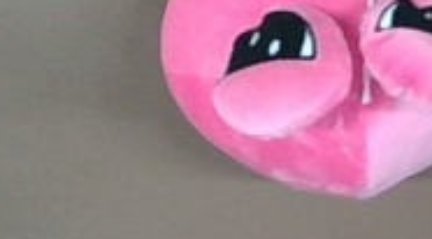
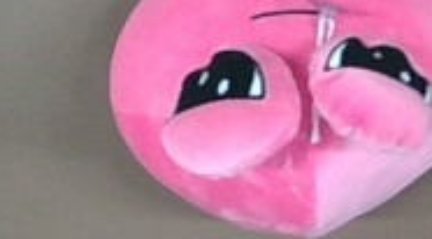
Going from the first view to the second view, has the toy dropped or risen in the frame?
dropped
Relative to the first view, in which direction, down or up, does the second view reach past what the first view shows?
up
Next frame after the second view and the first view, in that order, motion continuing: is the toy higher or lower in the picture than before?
higher
